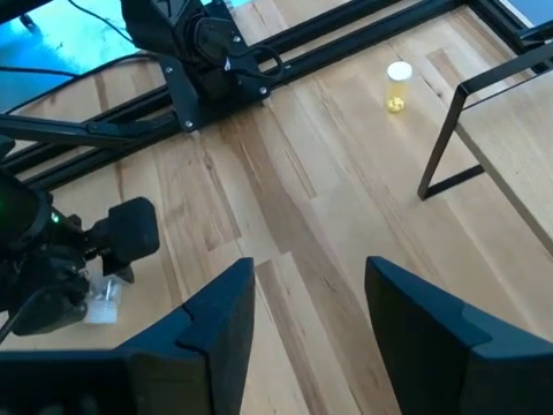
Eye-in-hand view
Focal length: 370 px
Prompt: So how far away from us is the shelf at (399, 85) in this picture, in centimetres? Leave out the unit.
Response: 42.3

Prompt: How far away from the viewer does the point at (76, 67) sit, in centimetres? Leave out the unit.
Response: 60.9

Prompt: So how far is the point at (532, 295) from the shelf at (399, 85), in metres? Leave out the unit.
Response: 0.259

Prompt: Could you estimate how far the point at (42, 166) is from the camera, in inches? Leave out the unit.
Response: 20.9

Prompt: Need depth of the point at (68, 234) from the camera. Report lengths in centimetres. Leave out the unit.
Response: 32.6

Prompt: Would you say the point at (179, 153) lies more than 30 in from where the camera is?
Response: nope

